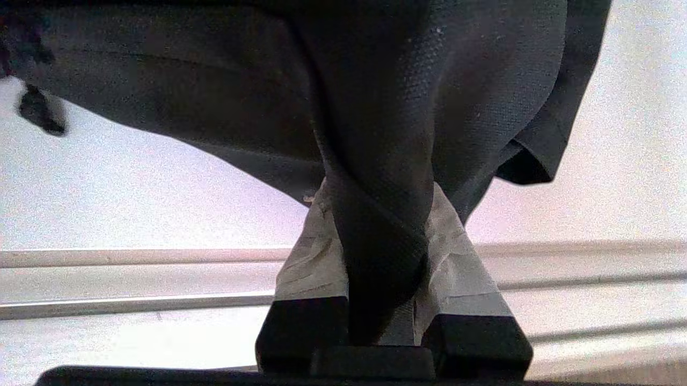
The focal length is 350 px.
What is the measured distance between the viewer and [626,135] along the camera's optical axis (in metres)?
0.265

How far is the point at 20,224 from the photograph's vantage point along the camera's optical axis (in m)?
0.163

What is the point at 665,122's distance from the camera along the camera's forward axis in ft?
0.907

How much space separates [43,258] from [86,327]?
0.128ft

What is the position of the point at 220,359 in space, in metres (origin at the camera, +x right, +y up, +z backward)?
(-0.066, -0.085, -0.183)

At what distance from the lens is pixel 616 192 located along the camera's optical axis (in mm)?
259

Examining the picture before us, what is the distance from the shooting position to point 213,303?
7.23 inches

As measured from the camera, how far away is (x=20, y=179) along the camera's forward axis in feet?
0.535

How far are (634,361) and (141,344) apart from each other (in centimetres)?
32.9

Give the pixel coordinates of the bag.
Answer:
[375,80]

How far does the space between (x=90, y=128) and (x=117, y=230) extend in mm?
52

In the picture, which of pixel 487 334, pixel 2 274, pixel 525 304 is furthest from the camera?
pixel 525 304

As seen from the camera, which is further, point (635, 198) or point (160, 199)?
point (635, 198)

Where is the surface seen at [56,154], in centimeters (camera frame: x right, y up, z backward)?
(-14.0, 2.1, -16.7)

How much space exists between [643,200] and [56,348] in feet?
1.266

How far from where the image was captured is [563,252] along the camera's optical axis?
0.798 ft

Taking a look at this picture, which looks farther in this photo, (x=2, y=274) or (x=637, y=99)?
(x=637, y=99)

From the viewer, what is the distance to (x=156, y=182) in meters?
0.178
